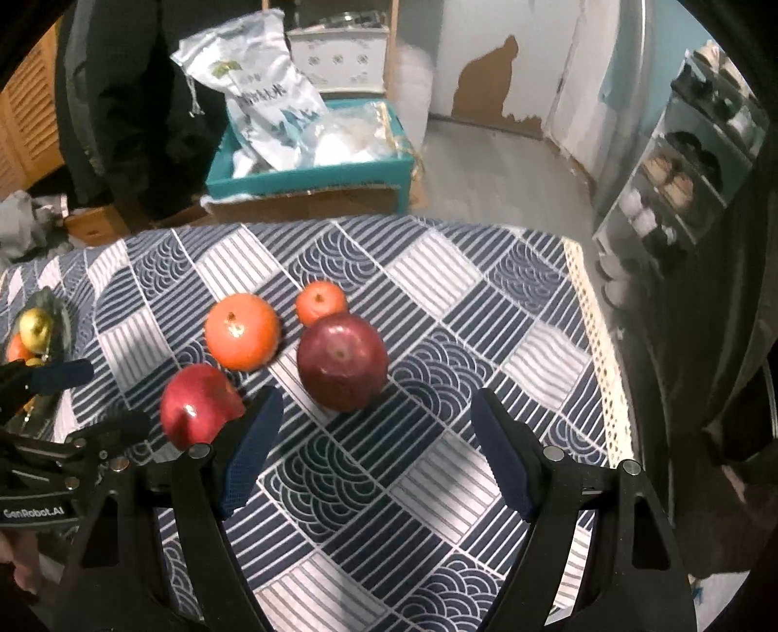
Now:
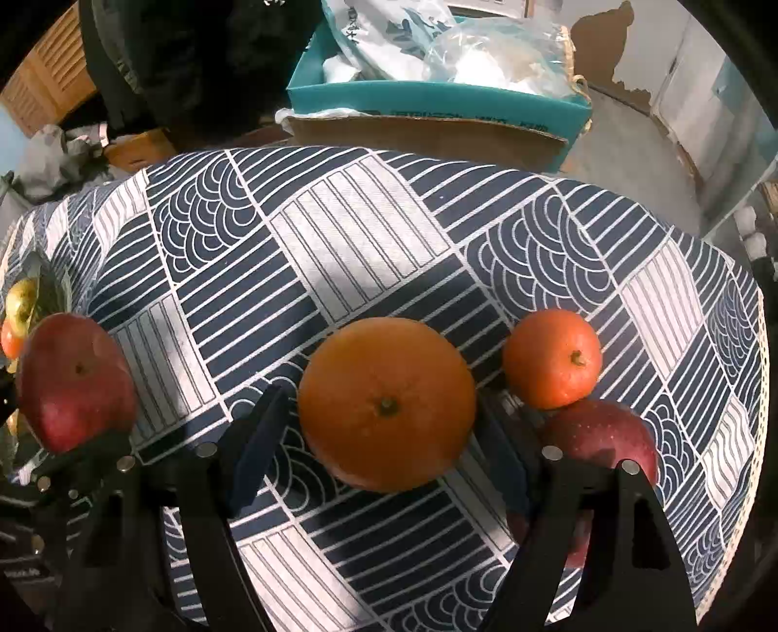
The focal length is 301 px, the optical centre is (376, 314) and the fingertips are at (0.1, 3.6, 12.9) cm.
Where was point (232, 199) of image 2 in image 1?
[177, 256]
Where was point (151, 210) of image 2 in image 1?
[131, 264]
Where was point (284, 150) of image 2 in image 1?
[202, 228]
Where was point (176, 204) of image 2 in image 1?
[146, 260]
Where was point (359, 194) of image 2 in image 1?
[237, 248]
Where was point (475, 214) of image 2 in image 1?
[293, 248]
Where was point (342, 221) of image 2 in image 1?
[230, 263]
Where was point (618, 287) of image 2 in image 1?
[384, 268]
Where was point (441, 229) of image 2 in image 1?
[275, 260]
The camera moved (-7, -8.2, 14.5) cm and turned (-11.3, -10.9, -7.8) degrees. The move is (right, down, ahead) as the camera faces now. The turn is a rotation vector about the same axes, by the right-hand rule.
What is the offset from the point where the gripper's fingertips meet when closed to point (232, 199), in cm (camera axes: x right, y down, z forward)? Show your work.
In image 1: (177, 256)
Lens distortion: too large to triangulate
Depth by eye: about 16.4 cm
Right of the camera: about -9.1 cm
Down from the camera: about -7.2 cm
Offset = (right, down, depth) - fingertips = (-9.1, -7.2, 16.4) - (0.1, 3.6, 12.9) = (-9.2, -10.8, 3.5) cm
Would closing now pinch that exact spot? no
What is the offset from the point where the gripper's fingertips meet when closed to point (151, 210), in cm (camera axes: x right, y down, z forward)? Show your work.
In image 1: (131, 264)
Lens distortion: too large to triangulate
Depth by eye: about 16.5 cm
Right of the camera: about -16.5 cm
Down from the camera: about -7.7 cm
Offset = (right, down, depth) - fingertips = (-16.5, -7.7, 16.5) - (0.1, 3.6, 12.9) = (-16.6, -11.3, 3.6) cm
Would closing now pinch that exact spot? no
